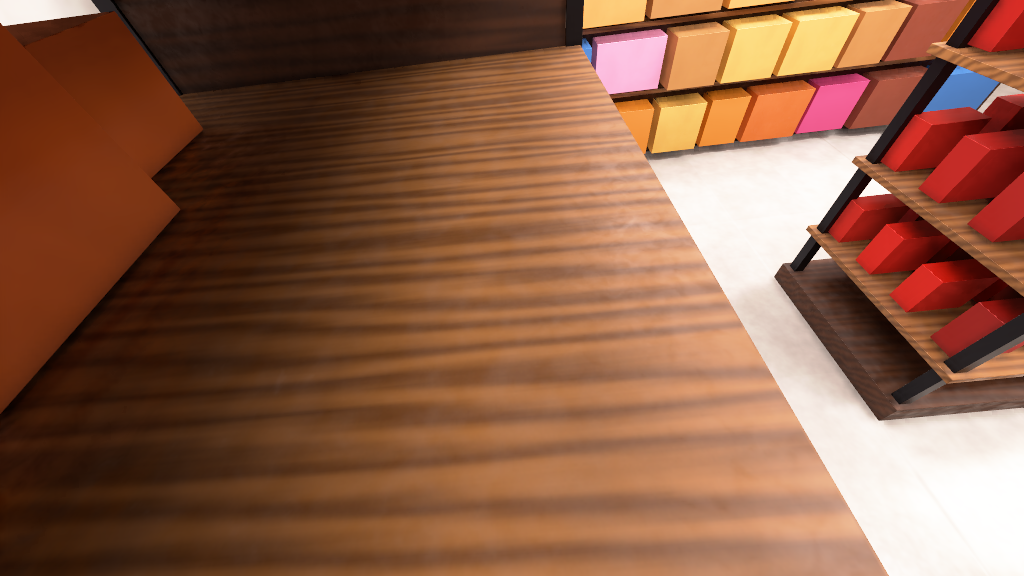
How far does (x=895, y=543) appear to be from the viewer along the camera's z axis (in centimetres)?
137.3

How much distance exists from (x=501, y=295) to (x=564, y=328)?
0.320ft

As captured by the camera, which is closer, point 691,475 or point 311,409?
point 691,475

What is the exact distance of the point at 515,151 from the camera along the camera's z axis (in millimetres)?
725

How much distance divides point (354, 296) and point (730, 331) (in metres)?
0.48

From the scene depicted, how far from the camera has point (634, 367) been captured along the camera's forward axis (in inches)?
15.72

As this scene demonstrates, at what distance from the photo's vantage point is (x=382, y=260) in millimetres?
551

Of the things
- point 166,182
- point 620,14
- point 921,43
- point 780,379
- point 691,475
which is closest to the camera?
point 691,475

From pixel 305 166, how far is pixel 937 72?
2120mm

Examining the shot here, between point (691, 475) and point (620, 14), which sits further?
point (620, 14)

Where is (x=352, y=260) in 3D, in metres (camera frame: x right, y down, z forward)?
(-0.246, -0.042, 0.558)

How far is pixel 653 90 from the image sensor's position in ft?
9.20

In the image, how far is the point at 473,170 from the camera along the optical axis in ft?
2.27

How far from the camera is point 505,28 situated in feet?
3.49

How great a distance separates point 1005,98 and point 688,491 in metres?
2.23

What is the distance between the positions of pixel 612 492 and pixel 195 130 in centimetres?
120.6

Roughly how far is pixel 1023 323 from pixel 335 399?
1979 mm

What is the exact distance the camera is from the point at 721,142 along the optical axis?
309.0 cm

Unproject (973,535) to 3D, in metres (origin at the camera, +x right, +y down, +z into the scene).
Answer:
(1.744, 0.935, 1.367)

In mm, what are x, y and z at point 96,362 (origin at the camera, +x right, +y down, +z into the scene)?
(-545, 98, 474)

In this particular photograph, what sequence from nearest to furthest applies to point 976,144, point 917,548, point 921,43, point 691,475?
point 691,475, point 976,144, point 917,548, point 921,43

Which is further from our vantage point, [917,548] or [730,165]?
[730,165]

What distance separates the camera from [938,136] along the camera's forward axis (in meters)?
1.40
